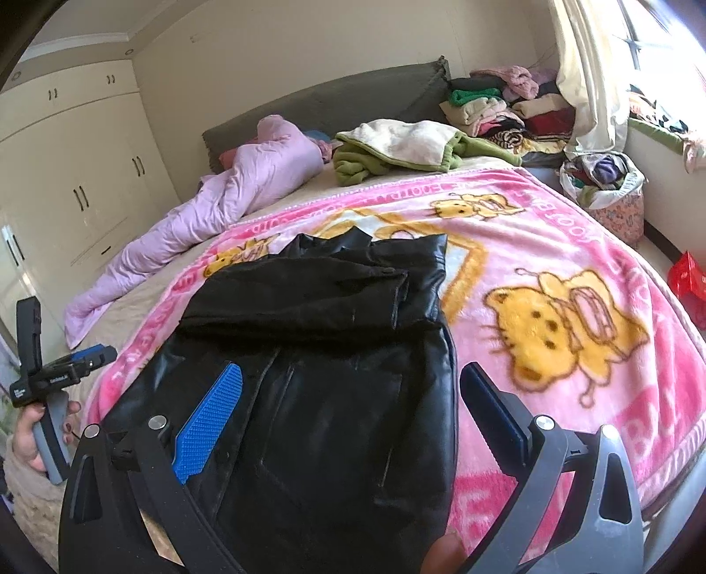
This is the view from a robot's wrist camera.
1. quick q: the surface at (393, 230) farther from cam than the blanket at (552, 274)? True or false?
True.
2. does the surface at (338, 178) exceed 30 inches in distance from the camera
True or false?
True.
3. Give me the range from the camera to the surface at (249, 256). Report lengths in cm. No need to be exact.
I'd say 64 centimetres.
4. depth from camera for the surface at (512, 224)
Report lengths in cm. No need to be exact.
I'd estimate 44 centimetres.
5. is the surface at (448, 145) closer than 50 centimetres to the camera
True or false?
False.
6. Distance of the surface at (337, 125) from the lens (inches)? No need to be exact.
Close to 71 inches.
